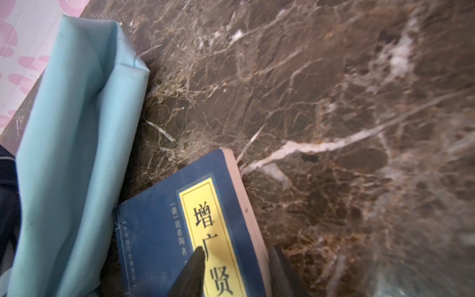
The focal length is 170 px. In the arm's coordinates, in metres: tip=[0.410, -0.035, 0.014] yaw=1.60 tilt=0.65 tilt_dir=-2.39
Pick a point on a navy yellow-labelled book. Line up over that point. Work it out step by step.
Navy yellow-labelled book: at (193, 210)
Going straight down, the gripper lands at: (234, 243)
Gap right in the image ≈ -0.031 m
Gap up in the image ≈ 0.012 m
Image right, in the arm's axes = (cos(yaw), sin(yaw)) = (cos(1.60), sin(1.60)) = (-0.029, 1.000)
Image up, in the arm's axes = (-sin(yaw), cos(yaw)) = (-1.000, -0.029)
Move = gap right × image right + gap up × image up = -0.031 × (-0.029, 1.000) + 0.012 × (-1.000, -0.029) = (-0.011, -0.031) m
Target = tip + move = (0.410, -0.035) + (-0.011, -0.031) = (0.399, -0.066) m
Length of the move = √((-0.011)² + (-0.031)²) = 0.033 m
Lined up to begin with (within 0.02 m)? 0.033 ≥ 0.02, so no
